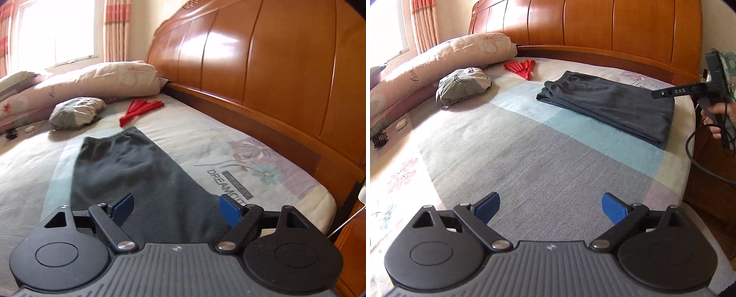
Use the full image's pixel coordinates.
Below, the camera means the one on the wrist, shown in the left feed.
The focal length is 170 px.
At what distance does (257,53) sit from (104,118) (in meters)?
0.57

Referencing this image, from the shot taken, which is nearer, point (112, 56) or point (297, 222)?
point (297, 222)

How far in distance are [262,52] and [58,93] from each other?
871mm

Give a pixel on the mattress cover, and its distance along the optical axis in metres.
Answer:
(231,185), 0.258 metres

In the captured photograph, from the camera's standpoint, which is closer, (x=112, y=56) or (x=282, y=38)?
(x=282, y=38)

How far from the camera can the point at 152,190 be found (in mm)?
227

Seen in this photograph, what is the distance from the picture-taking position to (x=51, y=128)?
0.56 m

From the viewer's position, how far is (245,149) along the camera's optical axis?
14.43 inches

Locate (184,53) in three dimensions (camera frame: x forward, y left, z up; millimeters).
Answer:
(752, -40, 526)

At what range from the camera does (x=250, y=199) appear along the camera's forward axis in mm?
229

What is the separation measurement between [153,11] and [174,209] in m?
2.19

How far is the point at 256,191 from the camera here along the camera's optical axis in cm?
24.4

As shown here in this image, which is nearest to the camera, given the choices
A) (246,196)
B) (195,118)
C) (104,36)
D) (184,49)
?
(246,196)

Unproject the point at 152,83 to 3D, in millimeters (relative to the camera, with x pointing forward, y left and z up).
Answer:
(827, 127, 386)

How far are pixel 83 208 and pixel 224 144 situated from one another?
0.32 meters

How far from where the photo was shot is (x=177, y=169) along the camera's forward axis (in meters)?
0.26

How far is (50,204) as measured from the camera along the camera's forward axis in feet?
0.74

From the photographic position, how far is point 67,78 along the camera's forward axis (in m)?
0.70
